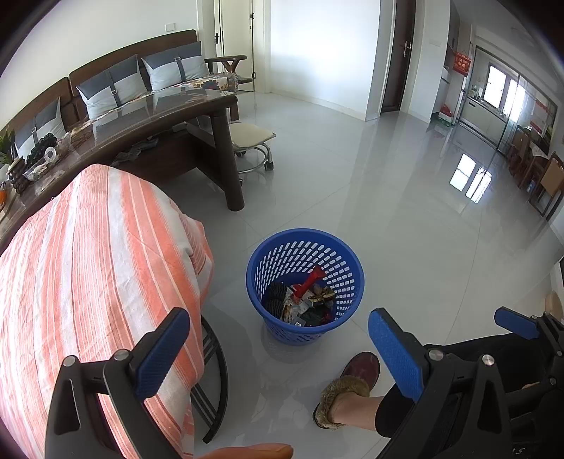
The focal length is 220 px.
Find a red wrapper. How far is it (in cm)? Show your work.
Pixel: (310, 281)
Endpoints: (295, 296), (321, 269)
Apparent span = √((321 - 295)² + (296 - 269)²) = 37 px
Actual span ≈ 10.4 cm
Depth = focal length × actual span / apparent span = 220 × 10.4 / 37 = 61.8 cm
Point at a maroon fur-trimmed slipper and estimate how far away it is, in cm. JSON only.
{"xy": [347, 383], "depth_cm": 42.0}
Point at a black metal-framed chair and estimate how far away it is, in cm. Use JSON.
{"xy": [223, 381], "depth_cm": 49.5}
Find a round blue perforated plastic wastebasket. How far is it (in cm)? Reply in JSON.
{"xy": [344, 261], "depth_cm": 50.9}
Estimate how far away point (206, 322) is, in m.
0.593
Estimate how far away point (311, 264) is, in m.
0.601
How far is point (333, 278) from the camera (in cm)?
57.3
